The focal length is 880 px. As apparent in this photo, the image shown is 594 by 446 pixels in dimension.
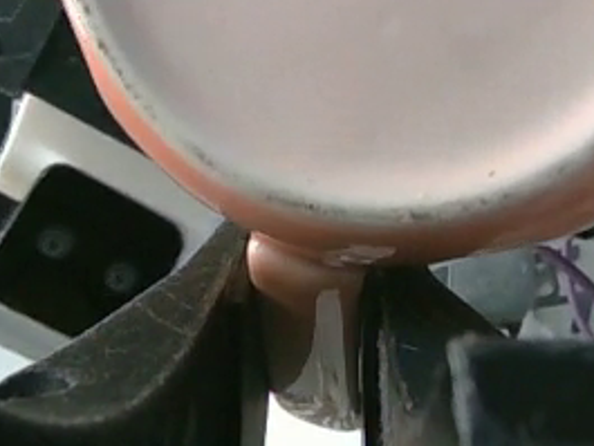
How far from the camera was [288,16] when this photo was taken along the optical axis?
0.090 metres

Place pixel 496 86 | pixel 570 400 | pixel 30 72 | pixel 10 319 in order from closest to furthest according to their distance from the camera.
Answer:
pixel 570 400 → pixel 496 86 → pixel 30 72 → pixel 10 319

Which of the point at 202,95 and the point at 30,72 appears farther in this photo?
the point at 30,72

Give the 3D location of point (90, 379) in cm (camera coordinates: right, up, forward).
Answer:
(-0.9, -0.7, 4.2)

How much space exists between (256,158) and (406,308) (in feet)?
0.076

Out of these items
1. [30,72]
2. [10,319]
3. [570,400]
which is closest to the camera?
[570,400]

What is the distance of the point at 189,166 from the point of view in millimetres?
94

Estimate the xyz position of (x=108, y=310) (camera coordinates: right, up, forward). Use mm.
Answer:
(-46, -21, 225)

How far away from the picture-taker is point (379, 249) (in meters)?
0.096

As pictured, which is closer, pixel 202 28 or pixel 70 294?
pixel 202 28

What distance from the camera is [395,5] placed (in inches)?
3.45

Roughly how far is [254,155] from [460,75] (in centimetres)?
2.3

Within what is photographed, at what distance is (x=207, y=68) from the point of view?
92mm

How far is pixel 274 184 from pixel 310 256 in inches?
0.72

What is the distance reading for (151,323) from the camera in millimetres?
91

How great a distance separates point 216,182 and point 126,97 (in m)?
0.013

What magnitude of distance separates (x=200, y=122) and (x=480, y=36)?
3.0 cm

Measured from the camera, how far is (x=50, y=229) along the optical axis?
8.79 inches

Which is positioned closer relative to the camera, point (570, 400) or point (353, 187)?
point (570, 400)

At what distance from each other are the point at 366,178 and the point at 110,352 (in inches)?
1.17

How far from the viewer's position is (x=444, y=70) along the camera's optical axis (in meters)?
0.088

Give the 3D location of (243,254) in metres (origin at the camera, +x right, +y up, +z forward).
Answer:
(-0.007, -0.004, 0.114)

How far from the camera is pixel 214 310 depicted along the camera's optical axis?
9.4 cm
